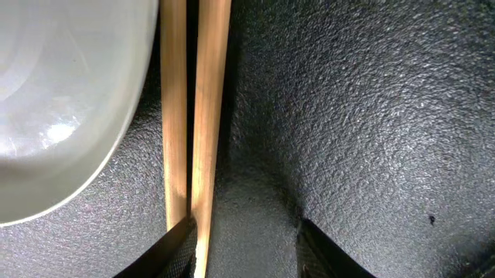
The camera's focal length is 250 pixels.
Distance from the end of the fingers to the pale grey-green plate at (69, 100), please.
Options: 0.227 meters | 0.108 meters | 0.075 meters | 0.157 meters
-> 0.075 meters
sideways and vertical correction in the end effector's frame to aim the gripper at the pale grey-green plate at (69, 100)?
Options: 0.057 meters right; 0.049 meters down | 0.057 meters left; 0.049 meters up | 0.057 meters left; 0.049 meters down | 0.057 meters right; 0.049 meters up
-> 0.057 meters left; 0.049 meters up
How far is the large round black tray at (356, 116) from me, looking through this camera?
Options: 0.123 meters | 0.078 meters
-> 0.078 meters
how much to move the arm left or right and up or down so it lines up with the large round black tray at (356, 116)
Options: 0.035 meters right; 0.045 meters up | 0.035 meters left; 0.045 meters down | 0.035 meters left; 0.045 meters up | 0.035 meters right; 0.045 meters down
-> 0.035 meters right; 0.045 meters up
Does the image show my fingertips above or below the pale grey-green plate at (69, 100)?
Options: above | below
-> below
